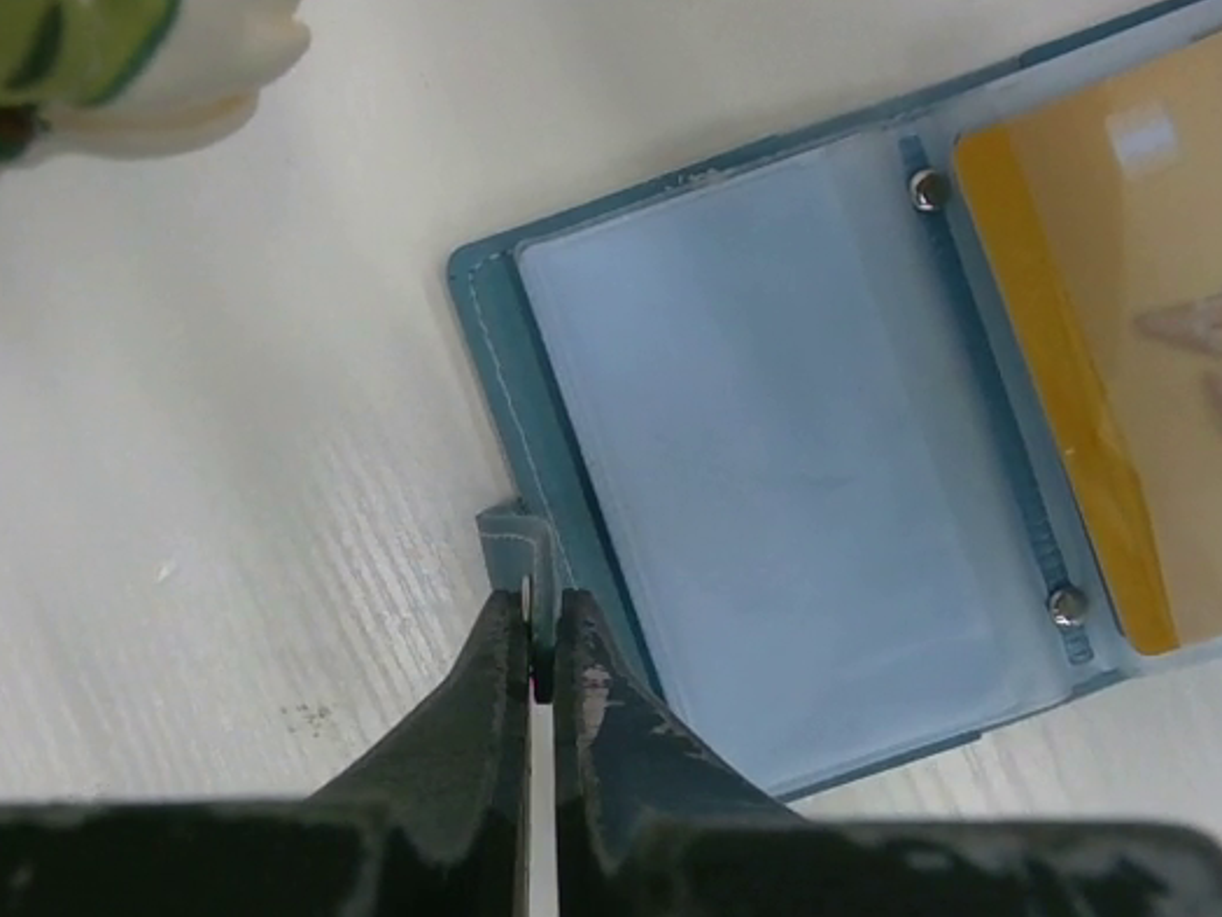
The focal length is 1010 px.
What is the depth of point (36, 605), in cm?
17.2
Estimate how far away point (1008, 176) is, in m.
0.153
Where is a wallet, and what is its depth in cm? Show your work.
Position in the image: (1006, 400)
Opposite edges: (911, 96), (1096, 689)
Apparent span = sqrt((1096 - 911)**2 + (689 - 96)**2) = 621 px
Physical span ~ 10.3 cm
Depth = focal length * physical span / apparent span = 1010 * 10.3 / 621 = 16.8 cm
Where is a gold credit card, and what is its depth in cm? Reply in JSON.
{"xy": [1178, 197], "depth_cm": 14.8}
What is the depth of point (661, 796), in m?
0.077
